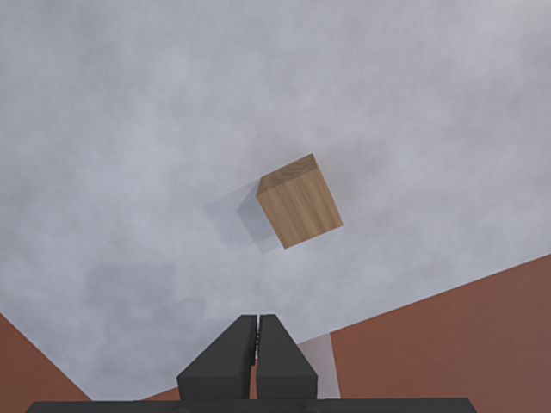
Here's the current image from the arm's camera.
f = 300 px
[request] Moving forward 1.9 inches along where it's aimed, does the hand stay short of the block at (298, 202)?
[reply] yes
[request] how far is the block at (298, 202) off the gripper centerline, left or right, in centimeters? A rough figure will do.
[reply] right: 2 centimeters
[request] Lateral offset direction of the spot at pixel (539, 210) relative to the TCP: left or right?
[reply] right
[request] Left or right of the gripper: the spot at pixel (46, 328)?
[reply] left
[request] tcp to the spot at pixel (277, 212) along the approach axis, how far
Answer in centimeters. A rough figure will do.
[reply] 10 centimeters
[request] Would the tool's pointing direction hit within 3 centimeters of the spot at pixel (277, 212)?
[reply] yes
